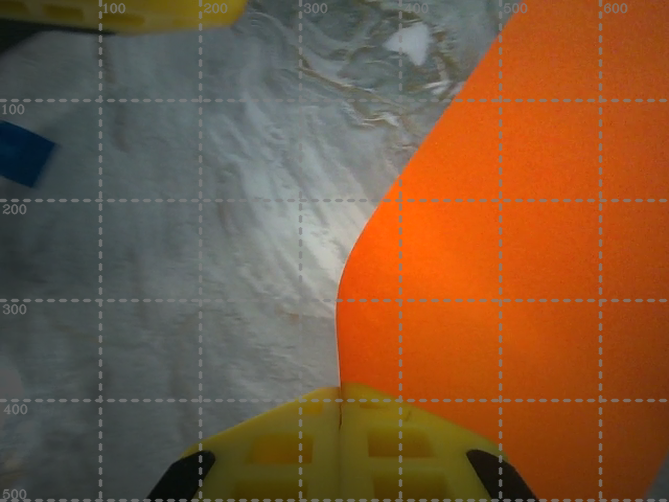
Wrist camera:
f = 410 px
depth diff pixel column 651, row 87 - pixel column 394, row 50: -5cm
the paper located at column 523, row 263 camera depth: 13cm
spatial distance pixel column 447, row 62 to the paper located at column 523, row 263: 9cm
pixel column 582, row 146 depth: 13cm
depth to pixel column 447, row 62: 17cm
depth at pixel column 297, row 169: 18cm
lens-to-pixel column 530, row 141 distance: 14cm
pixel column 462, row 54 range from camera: 17cm
